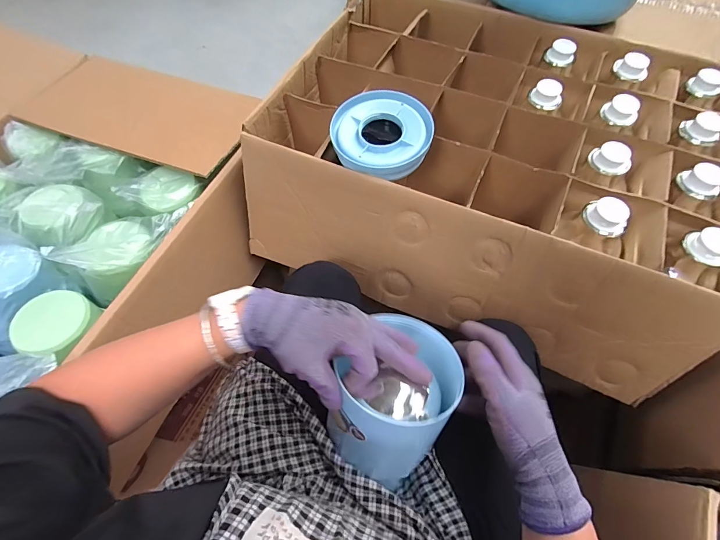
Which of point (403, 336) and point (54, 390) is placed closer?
point (54, 390)

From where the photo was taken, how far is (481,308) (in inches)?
21.85

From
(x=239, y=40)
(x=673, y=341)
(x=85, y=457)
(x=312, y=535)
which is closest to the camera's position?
(x=312, y=535)

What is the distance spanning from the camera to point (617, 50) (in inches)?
24.75

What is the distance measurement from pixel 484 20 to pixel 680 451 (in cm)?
77.3

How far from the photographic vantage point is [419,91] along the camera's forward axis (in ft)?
2.019

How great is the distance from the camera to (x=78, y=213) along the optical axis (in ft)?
1.793

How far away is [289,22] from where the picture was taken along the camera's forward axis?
2.156 m

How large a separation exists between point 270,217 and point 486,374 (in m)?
0.422

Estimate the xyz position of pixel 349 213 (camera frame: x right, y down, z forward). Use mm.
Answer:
(-16, -83, 544)

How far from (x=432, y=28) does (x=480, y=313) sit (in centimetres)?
58.9

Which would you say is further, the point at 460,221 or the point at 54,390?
the point at 460,221

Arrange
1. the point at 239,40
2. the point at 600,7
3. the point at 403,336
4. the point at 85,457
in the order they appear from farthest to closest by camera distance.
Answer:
the point at 239,40
the point at 600,7
the point at 403,336
the point at 85,457

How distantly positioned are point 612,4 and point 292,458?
88.0 cm

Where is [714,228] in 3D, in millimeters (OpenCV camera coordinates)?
(425, -49, 439)

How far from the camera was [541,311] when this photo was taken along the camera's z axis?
522 mm

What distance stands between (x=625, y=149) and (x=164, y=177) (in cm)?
68.8

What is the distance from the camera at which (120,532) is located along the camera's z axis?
210 millimetres

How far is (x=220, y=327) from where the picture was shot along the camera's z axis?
0.328 meters

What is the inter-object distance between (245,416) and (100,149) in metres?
0.505

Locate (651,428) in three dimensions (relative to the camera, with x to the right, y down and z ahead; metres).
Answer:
(0.423, 0.230, 0.533)

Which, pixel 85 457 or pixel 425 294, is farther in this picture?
pixel 425 294

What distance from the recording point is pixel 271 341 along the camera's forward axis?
13.04 inches
